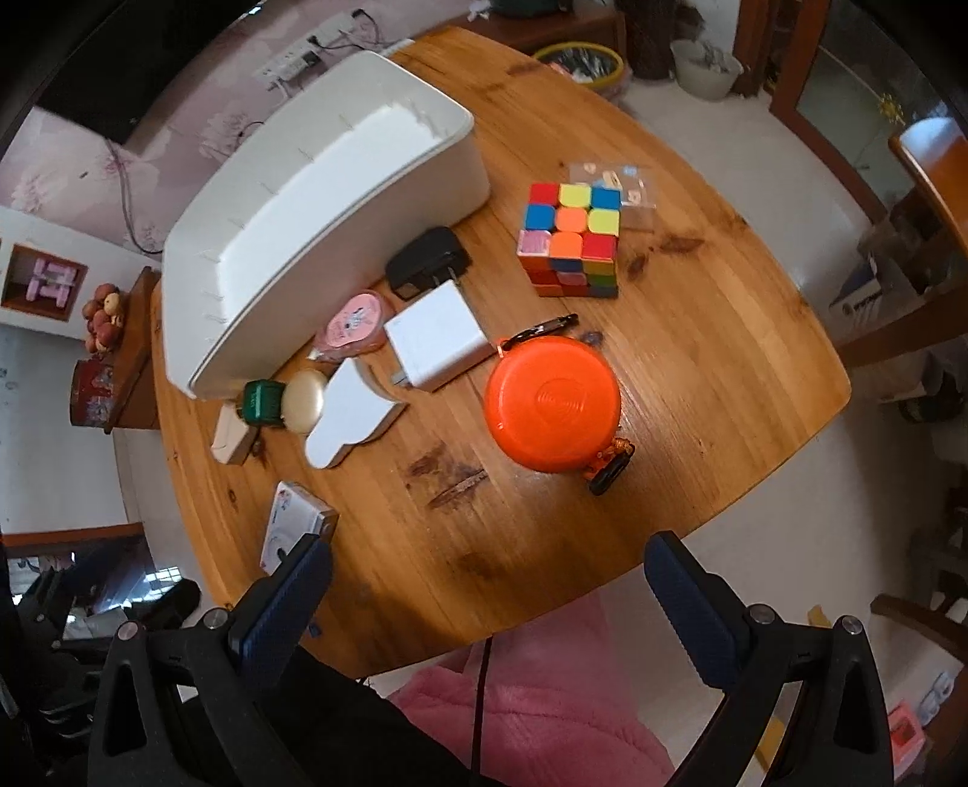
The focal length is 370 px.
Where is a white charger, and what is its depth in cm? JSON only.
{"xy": [439, 342], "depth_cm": 22.2}
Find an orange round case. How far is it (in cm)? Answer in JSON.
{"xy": [554, 403], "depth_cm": 19.2}
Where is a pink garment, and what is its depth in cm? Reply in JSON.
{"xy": [533, 697], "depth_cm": 27.4}
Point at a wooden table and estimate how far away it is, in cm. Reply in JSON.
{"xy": [714, 339], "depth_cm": 20.6}
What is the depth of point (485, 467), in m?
0.241
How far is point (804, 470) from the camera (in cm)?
69.1
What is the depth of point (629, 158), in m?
0.224
